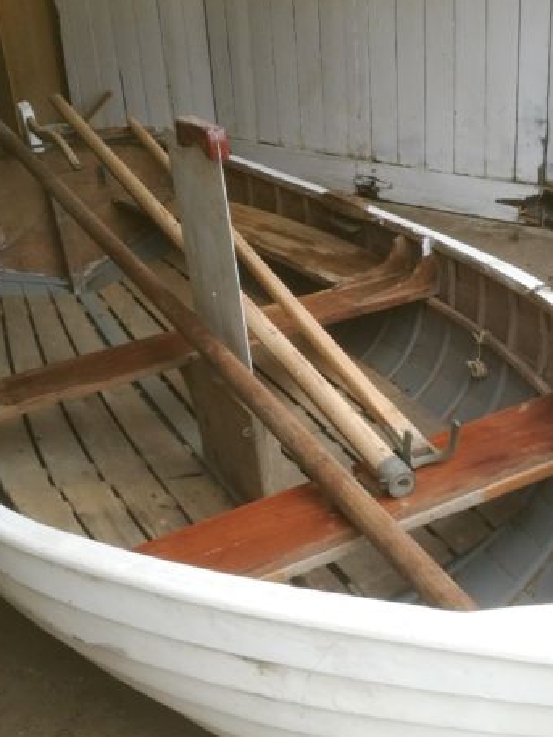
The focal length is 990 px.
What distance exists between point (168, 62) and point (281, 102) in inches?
32.4

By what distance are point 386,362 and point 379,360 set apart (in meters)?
0.04

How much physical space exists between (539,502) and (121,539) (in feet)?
3.34

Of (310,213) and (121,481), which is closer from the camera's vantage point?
(121,481)

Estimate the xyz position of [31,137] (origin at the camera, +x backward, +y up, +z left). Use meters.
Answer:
(-4.30, 1.00, 1.06)

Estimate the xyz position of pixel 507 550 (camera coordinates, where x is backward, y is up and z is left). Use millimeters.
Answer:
(-2317, -430, -544)

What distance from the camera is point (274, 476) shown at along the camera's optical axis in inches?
95.9

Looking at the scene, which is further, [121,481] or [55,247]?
[55,247]

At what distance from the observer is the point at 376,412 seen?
2.23 meters

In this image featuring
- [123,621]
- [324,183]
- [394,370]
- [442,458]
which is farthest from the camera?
[324,183]

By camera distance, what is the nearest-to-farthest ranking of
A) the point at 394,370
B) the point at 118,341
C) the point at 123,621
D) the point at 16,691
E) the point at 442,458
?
the point at 123,621 < the point at 442,458 < the point at 16,691 < the point at 394,370 < the point at 118,341

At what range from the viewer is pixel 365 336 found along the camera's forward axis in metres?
3.33

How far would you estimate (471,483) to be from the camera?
2.03m

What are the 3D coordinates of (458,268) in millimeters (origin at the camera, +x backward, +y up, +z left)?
(-2887, 295, -537)

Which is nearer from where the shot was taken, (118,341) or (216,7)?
(118,341)

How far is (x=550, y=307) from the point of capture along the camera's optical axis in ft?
7.87

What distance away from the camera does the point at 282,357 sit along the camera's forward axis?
94.0 inches

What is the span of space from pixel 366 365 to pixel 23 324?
1381 mm

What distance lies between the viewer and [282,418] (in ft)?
6.93

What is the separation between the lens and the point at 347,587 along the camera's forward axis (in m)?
2.24

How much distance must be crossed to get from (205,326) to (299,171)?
3.30 m

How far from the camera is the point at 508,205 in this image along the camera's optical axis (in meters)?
4.82

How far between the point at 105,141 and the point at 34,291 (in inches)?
30.4
